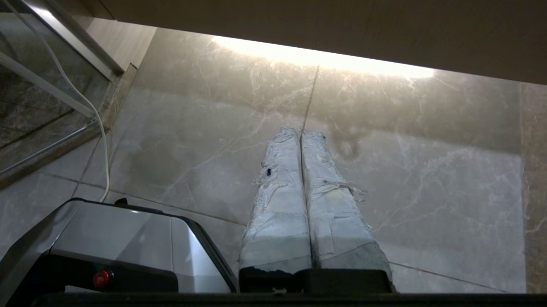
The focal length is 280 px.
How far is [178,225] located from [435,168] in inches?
24.54

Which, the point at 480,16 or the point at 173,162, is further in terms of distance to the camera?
the point at 173,162

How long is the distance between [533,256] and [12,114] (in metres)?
1.44

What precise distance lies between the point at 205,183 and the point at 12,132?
614 millimetres

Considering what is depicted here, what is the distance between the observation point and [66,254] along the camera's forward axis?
45.1 centimetres

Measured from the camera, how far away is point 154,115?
0.80 metres

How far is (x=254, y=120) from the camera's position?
0.76 m

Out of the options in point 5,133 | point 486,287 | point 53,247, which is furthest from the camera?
point 5,133

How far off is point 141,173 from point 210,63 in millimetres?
382

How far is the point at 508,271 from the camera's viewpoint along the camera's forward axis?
23.79 inches

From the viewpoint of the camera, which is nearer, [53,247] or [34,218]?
[53,247]

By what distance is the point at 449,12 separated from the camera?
0.47 metres

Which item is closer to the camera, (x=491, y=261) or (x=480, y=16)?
(x=480, y=16)

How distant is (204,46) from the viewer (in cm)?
86.2

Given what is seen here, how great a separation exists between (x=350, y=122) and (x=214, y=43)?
0.49 metres

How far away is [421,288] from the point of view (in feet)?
1.99

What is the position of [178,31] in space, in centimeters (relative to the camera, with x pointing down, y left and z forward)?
(-40.6, 31.7, 89.5)

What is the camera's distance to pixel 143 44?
856 mm

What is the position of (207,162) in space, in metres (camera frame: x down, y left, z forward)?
(0.020, 0.181, 0.734)

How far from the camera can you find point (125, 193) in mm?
725

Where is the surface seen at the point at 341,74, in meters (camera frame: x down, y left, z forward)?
(-0.233, -0.195, 0.794)

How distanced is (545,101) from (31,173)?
1.41 metres

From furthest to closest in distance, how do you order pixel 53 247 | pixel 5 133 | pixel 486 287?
1. pixel 5 133
2. pixel 486 287
3. pixel 53 247
